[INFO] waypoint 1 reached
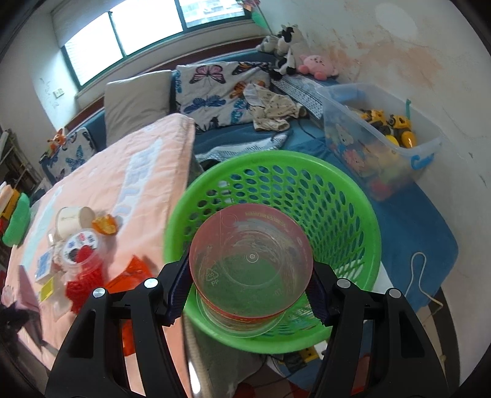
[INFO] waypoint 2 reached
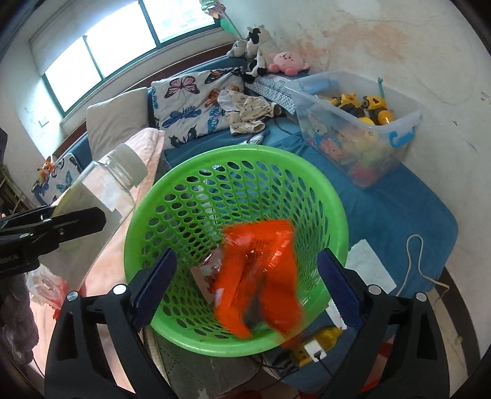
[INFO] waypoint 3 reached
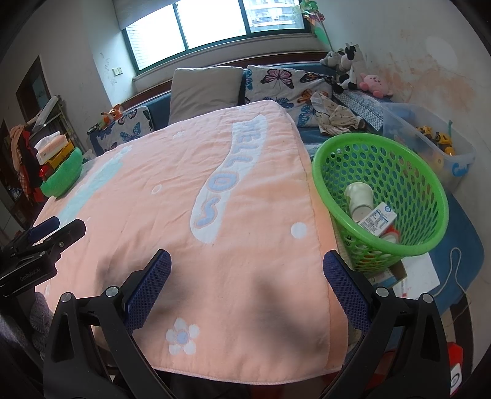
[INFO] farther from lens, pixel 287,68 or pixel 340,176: pixel 287,68
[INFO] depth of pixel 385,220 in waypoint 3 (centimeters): 26.1
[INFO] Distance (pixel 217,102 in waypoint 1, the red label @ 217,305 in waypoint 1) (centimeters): 109.7
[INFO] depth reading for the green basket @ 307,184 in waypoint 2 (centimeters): 23.9
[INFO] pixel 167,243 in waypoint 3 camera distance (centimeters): 25.0
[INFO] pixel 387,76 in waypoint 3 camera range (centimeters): 71.6
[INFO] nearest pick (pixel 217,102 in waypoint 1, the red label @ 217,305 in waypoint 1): red label @ 217,305 in waypoint 1
